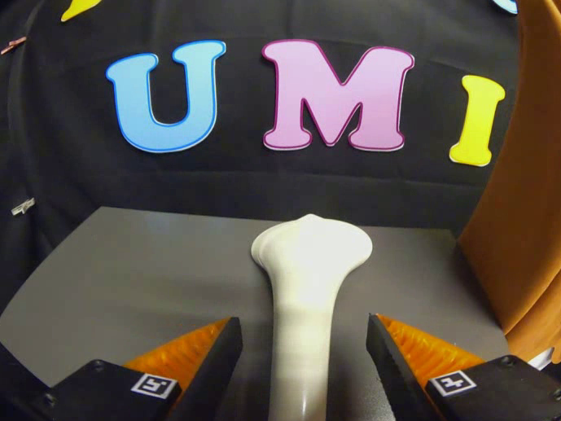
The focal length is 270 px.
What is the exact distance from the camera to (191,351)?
0.103 meters

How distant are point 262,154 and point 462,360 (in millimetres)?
640

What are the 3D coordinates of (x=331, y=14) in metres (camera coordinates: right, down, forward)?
(0.101, -0.521, 0.444)

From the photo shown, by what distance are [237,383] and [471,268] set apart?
0.264 metres

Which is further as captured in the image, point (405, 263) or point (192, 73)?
point (192, 73)

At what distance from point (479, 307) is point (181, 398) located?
0.268 metres

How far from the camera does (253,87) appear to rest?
0.562 metres

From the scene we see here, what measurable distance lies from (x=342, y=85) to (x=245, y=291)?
542 millimetres

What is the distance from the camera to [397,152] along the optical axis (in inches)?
24.68

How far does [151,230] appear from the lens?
33.2 centimetres

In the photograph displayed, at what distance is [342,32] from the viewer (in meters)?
0.471

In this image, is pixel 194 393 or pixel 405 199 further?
pixel 405 199

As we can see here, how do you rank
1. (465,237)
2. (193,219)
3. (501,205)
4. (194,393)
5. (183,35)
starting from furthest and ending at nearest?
(183,35)
(193,219)
(465,237)
(501,205)
(194,393)

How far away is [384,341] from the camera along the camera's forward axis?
4.24 inches

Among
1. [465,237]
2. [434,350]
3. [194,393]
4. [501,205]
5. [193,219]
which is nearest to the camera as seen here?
[194,393]

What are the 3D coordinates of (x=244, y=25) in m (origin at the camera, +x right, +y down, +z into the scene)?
(-0.098, -0.491, 0.473)

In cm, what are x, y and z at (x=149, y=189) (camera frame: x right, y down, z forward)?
(-39.4, -7.2, 73.0)

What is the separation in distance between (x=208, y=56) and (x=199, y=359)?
662 millimetres

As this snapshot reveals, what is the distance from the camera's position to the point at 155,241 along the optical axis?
31.2cm

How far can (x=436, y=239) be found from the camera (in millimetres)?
292

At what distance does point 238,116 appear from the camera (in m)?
0.605

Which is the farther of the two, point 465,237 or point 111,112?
point 111,112

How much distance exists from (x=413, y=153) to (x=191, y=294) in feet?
2.096
